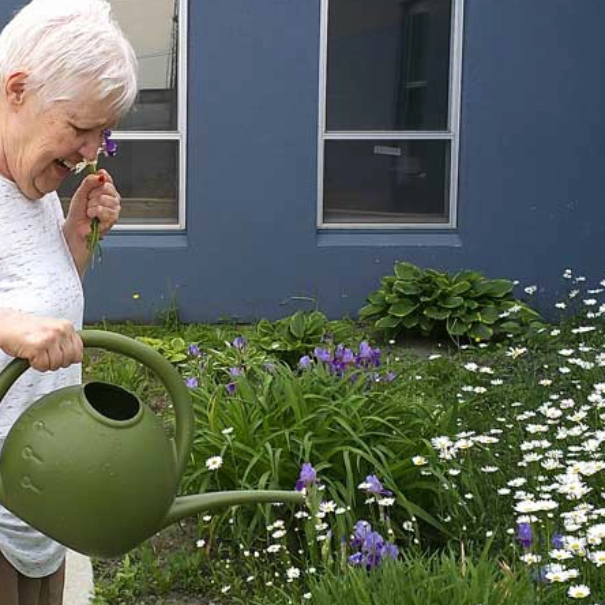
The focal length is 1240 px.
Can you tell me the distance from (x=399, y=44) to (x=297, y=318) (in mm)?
2634

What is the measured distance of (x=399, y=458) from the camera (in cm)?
400

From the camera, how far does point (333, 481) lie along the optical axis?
3.83 m

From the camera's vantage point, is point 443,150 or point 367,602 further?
point 443,150

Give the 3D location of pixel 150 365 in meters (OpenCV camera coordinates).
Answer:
(-0.23, 0.10, 1.91)

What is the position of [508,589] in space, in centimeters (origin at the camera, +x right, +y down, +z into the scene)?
(45, 63, 278)

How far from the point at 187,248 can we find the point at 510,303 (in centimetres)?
210

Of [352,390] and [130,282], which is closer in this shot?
[352,390]

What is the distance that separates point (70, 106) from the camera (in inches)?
74.4

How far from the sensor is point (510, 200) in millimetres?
8147

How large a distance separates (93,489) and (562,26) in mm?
6836

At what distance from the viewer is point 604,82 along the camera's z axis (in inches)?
321

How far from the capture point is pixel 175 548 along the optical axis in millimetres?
4049

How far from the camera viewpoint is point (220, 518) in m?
3.91

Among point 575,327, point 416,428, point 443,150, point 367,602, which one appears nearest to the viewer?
point 367,602

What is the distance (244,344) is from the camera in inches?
199

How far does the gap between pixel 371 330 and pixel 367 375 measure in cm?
298

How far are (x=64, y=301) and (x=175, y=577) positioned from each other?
195 cm

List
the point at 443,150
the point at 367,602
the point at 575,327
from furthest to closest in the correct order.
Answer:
the point at 443,150 → the point at 575,327 → the point at 367,602

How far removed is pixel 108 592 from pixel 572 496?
1.41m

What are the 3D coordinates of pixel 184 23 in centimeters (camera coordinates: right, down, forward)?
(-75, -178, 779)

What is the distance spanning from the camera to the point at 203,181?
789cm

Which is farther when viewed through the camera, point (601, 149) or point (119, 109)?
point (601, 149)
